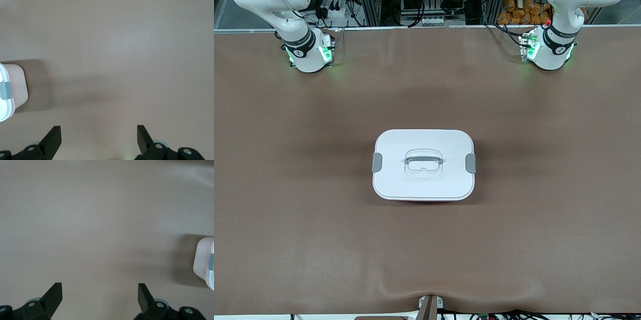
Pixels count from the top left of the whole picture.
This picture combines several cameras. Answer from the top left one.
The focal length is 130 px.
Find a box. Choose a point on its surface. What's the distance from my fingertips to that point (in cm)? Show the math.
Where the fingertips would meet: at (99, 127), depth ≈ 16.4 cm
Box: at (9, 91), depth ≈ 48.7 cm
Ahead = object depth - fingertip depth = 48.7 - 16.4 = 32.3 cm
Right of the fingertips ≈ -36.3 cm
Down from the fingertips ≈ -1.8 cm
Straight-line distance = sqrt(ahead^2 + right^2 + down^2) = sqrt(32.3^2 + (-36.3)^2 + (-1.8)^2) = 48.6 cm
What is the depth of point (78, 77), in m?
0.62
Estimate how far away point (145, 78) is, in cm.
60.8
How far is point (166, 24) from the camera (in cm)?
56.1
